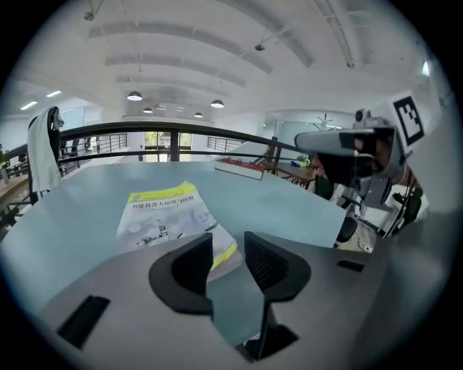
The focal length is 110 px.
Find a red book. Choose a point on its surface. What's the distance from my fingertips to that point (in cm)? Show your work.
Where the fingertips would meet: at (237, 231), depth ≈ 11.0 cm
Red book: at (244, 168), depth ≈ 58.1 cm
Forward = object depth - fingertip depth = 58.1 - 11.0 = 47.1 cm
Right of the fingertips ≈ 7.0 cm
Down from the fingertips ≈ -12.4 cm
Distance = √(forward² + right² + down²) = √(47.1² + 7.0² + (-12.4)²) = 49.2 cm
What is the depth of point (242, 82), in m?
3.65
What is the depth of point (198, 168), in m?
0.61
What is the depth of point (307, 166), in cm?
160.1
